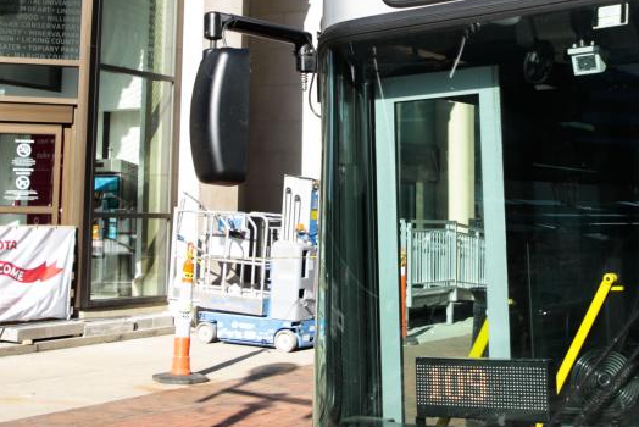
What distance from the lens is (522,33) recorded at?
2814mm

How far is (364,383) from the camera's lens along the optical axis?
299 cm

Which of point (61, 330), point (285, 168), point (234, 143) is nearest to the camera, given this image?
point (234, 143)

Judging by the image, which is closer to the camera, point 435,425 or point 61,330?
point 435,425

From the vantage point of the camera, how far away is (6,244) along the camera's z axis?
12.2 metres

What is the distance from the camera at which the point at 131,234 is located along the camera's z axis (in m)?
14.6

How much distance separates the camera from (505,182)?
2.81m

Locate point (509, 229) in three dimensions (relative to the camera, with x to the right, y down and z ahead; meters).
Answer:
(0.51, 0.04, 2.81)

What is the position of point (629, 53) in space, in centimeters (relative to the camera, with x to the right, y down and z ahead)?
(79, -41, 262)

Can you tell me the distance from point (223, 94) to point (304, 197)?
9640 mm

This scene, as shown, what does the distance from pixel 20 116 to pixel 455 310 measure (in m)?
11.8

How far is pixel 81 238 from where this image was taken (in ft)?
45.2

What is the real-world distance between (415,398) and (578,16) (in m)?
1.11

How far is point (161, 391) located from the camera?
10.0 metres

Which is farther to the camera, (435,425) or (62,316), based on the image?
(62,316)

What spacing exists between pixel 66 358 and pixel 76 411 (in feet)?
9.67

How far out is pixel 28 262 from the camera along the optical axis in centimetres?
1250

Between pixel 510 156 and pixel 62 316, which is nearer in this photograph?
pixel 510 156

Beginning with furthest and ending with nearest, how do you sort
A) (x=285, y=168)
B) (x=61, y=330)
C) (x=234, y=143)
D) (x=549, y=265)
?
(x=285, y=168) → (x=61, y=330) → (x=234, y=143) → (x=549, y=265)

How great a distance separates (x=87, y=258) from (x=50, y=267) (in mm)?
1066

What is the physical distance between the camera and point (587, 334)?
8.57ft

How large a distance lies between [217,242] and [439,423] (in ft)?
36.4

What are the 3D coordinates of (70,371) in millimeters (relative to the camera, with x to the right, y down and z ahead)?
(-2420, 1525, 10998)
